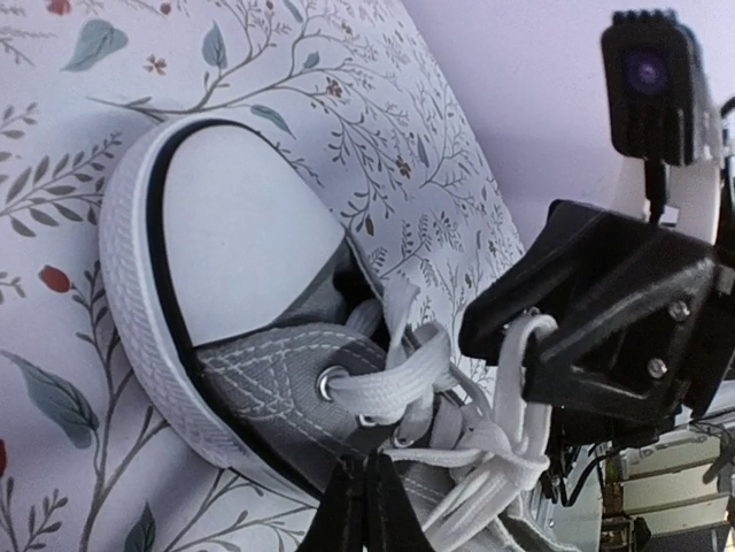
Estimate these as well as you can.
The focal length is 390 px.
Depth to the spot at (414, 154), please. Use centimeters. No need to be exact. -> Close to 29 cm.
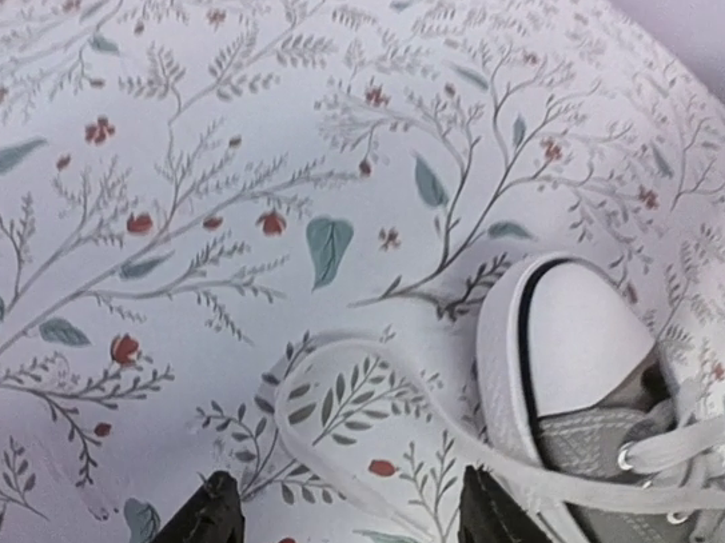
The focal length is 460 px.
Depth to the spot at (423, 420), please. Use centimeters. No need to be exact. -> Close to 16 cm.
